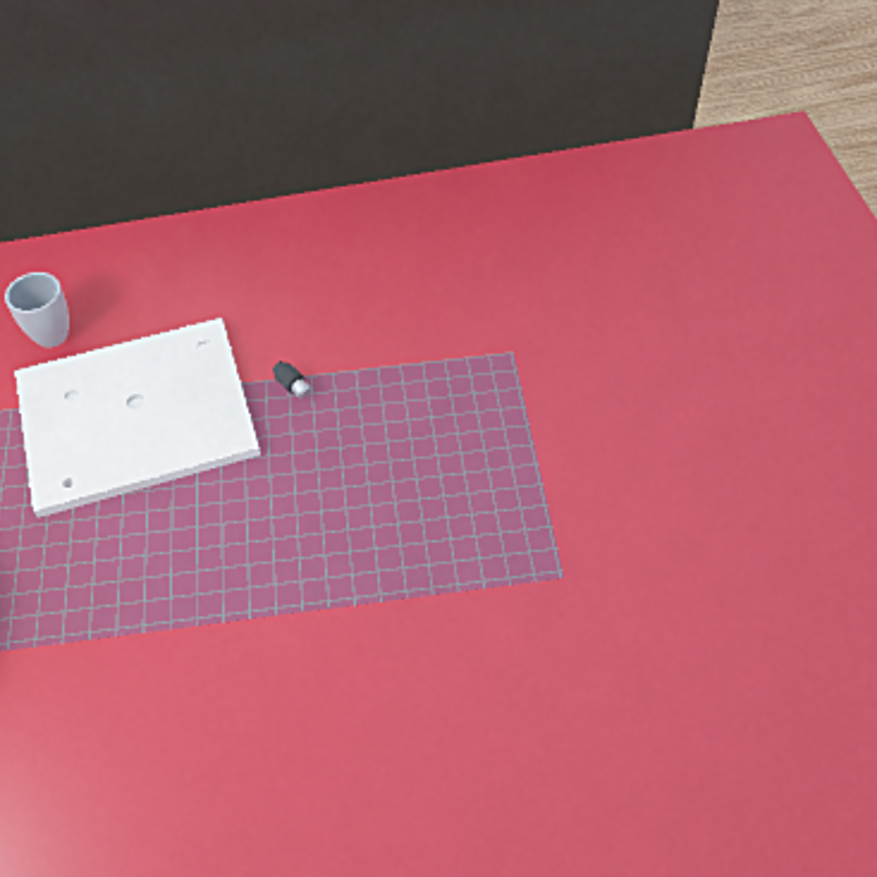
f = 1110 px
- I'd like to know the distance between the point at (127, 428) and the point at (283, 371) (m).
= 0.141
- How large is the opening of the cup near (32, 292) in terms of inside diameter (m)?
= 0.043
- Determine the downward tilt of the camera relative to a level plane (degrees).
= 56
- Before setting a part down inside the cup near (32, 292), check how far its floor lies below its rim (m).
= 0.052
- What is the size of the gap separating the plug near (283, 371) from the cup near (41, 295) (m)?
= 0.197
